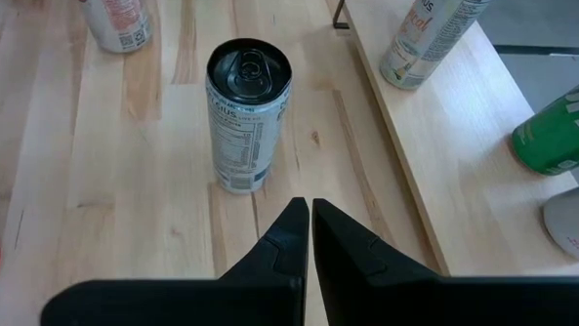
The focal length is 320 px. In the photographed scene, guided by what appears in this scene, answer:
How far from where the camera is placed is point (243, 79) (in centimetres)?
20.0

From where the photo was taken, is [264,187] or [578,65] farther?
[578,65]

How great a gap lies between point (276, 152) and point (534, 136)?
10.60 inches

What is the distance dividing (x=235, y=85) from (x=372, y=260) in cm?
15.8

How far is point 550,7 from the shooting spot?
7.006ft

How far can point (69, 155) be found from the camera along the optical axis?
1.037 ft

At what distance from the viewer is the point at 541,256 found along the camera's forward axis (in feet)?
0.99

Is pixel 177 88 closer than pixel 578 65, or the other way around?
pixel 177 88

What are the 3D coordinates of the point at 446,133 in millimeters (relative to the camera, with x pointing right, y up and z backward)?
(174, 33, -352)

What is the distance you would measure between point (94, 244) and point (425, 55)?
1.199 ft

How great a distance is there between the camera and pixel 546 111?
1.041ft

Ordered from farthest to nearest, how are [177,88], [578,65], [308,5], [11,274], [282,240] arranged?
1. [578,65]
2. [308,5]
3. [177,88]
4. [11,274]
5. [282,240]

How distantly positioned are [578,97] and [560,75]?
207.3 centimetres

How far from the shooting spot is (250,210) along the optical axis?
323mm

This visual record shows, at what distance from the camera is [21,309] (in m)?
0.25

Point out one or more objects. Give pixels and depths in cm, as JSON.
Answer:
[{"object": "slim black-topped can", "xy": [248, 114], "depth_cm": 20.1}]

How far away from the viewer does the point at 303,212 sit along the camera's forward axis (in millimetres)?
92

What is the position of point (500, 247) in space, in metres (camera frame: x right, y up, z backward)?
(0.200, -0.080, -0.300)
